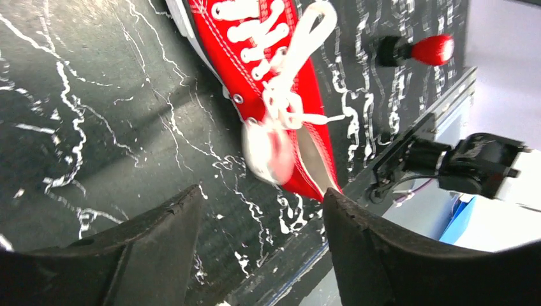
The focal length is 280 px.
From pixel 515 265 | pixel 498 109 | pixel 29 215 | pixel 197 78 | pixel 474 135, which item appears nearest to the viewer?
pixel 515 265

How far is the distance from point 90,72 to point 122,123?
0.038 metres

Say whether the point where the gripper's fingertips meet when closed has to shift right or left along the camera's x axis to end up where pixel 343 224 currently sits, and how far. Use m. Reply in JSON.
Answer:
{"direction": "right", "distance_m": 0.032}

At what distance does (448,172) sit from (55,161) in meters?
0.476

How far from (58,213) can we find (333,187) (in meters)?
0.212

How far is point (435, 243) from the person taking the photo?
7.4cm

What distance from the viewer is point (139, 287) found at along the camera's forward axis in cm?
7.3

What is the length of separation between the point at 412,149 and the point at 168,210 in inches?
18.18

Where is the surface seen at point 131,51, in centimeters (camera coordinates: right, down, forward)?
(-9.1, -7.1, 18.6)

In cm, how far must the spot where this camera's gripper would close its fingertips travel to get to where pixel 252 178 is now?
13.4

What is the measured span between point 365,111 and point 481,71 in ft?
1.320

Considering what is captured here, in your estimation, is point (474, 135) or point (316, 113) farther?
point (474, 135)

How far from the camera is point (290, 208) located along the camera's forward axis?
0.334 m

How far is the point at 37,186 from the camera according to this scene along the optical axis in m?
0.172

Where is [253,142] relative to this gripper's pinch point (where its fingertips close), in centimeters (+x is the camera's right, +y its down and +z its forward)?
(-0.8, -2.9, 8.4)

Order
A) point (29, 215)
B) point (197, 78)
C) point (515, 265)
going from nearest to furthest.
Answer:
1. point (515, 265)
2. point (29, 215)
3. point (197, 78)

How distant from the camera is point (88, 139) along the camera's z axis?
183 mm

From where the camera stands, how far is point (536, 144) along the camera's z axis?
0.586 metres

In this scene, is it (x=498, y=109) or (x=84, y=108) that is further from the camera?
(x=498, y=109)

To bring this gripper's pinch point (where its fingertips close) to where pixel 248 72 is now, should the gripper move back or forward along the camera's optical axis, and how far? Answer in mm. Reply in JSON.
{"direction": "forward", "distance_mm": 44}

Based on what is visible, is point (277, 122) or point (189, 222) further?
point (277, 122)

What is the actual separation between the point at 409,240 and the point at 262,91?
0.491 feet

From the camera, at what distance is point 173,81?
0.208 meters

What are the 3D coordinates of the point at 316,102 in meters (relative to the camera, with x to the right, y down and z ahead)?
(0.044, -0.045, 0.236)

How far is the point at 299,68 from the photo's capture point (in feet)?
0.671

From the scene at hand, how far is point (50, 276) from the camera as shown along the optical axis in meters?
0.047

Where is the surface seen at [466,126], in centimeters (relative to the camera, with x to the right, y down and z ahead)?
(49.6, -7.2, 67.2)
